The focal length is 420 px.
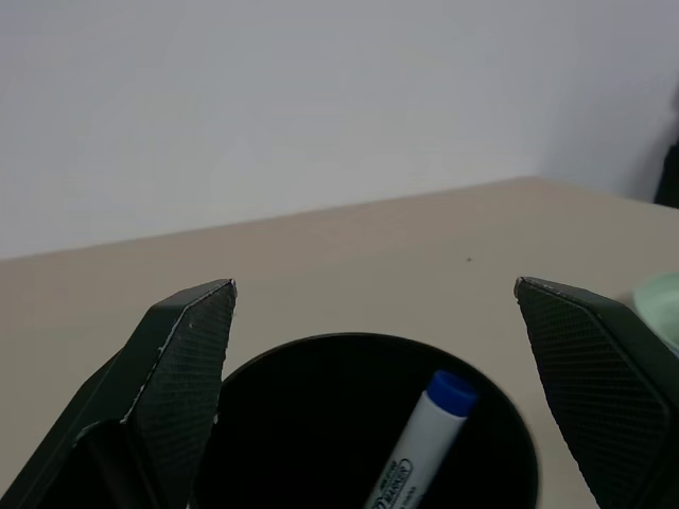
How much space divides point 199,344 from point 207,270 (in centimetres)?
41.1

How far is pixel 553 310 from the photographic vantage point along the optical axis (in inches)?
3.34

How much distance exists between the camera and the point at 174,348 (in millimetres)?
68

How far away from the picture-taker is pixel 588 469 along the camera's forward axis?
73mm

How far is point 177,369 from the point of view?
0.068m

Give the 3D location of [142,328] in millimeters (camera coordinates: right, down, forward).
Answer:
(-33, 12, 70)

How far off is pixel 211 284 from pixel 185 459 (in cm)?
3.9

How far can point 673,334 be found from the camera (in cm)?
32.6

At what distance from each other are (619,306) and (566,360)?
1.4 centimetres

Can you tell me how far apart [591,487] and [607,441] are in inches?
0.45

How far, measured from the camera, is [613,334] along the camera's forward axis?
0.068 metres

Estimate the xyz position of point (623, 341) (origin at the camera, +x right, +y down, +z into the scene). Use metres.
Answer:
(0.045, 0.014, 0.066)

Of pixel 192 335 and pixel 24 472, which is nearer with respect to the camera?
pixel 24 472

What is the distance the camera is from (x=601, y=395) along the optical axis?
0.069 meters

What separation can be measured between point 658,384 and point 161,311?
0.259 ft

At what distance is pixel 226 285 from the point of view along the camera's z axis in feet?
0.319

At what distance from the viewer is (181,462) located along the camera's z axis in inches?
2.69

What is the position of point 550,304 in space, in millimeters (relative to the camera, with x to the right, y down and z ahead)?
(44, 10, 86)
